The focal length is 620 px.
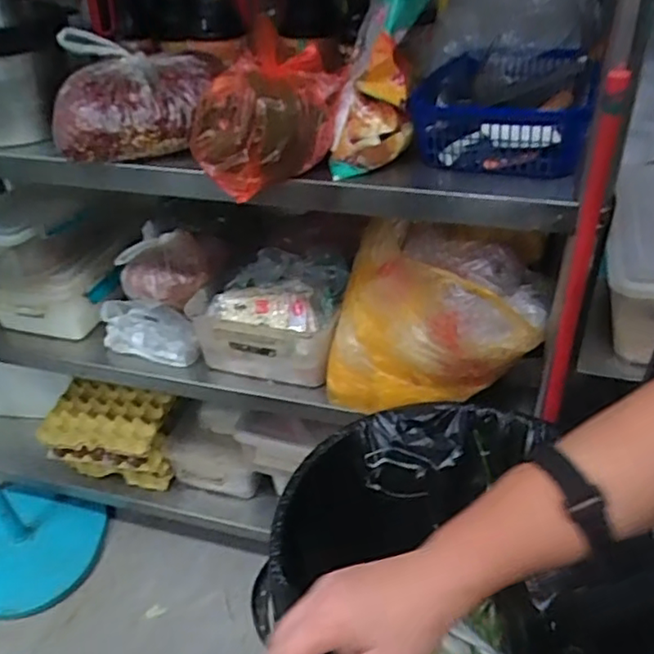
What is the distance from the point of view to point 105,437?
4.915 feet

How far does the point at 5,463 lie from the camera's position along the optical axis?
1753 mm

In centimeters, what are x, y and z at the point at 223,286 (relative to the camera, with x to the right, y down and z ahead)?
(-20.8, -8.1, 124.7)

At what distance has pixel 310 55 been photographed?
87.9 cm

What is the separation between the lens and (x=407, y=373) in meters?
1.037

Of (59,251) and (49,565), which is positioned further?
(49,565)

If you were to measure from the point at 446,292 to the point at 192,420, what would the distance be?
35.56 inches

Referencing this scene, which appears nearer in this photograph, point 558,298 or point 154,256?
point 558,298

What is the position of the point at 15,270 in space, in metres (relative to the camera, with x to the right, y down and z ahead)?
(-0.651, -0.119, 1.296)

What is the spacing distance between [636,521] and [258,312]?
897 millimetres

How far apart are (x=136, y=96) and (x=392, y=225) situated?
45.6 centimetres

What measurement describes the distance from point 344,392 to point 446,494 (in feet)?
0.905

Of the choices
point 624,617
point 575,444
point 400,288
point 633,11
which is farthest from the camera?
point 400,288

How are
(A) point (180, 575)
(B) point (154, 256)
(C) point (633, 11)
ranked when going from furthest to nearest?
(A) point (180, 575)
(B) point (154, 256)
(C) point (633, 11)

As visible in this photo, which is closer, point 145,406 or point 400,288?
point 400,288

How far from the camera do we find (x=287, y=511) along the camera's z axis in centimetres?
81.2

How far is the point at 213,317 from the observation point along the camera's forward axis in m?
1.204

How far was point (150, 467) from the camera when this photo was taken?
60.71 inches

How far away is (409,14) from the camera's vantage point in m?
0.835

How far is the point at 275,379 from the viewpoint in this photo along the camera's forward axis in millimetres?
1203

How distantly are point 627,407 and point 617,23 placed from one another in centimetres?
46.1

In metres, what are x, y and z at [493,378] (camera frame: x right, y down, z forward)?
(0.272, 0.084, 1.017)

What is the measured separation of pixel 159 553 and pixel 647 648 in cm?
124.4
